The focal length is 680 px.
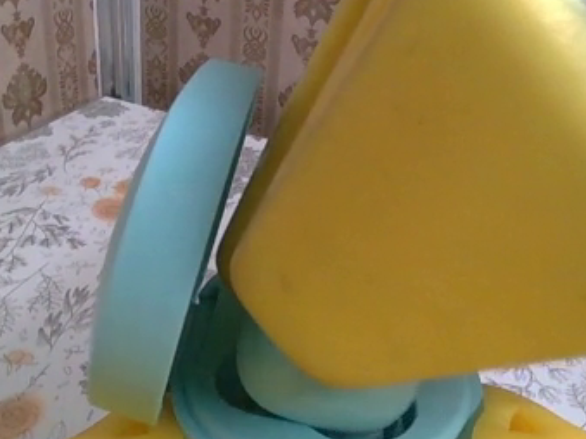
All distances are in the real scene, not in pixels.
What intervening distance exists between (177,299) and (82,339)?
431 millimetres

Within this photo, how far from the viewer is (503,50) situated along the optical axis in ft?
0.129

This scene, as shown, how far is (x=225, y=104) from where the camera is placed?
7.5 cm

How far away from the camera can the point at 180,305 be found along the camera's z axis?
64mm

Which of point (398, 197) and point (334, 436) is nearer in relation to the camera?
point (398, 197)

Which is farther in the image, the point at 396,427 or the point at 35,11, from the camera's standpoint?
the point at 35,11

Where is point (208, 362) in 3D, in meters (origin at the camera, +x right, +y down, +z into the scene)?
(-0.010, 0.017, 0.083)

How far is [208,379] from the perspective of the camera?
81mm

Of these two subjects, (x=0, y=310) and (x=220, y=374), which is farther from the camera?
(x=0, y=310)

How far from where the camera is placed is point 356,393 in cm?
7.2

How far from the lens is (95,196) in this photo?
62.9 centimetres

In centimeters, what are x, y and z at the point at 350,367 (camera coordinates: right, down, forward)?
(0.5, 1.3, 5.9)

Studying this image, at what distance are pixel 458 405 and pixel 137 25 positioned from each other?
2.749ft

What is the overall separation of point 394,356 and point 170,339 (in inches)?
0.87

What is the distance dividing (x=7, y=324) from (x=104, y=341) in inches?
17.72

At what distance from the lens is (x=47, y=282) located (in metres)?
0.516

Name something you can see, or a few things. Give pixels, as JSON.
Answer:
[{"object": "teal earbud", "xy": [308, 393]}]

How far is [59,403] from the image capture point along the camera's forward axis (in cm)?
41.8
